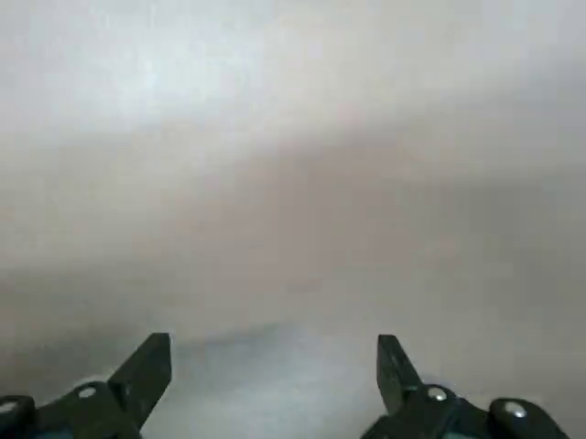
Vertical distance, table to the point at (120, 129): 0.0cm.
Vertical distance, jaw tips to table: 6.4cm.
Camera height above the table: 19.9cm.
